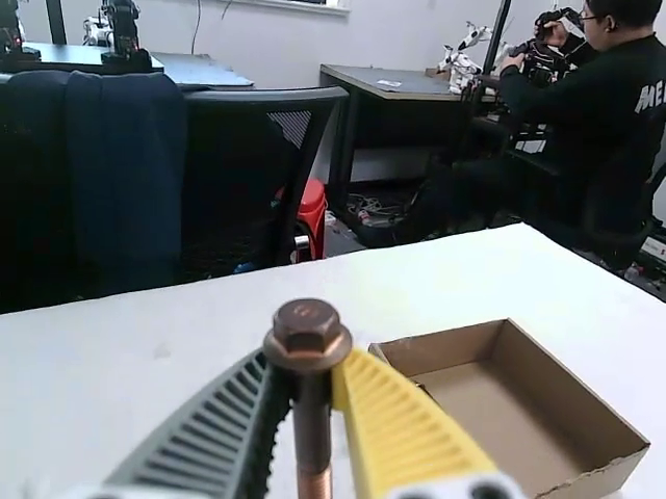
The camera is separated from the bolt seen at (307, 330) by 10.6 centimeters.
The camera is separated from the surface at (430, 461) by 7.8 centimeters.
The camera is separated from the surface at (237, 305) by 51.7 centimeters.
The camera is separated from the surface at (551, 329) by 59.0 centimeters.
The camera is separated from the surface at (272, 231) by 89.4 centimeters.
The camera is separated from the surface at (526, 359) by 46.2 centimeters.
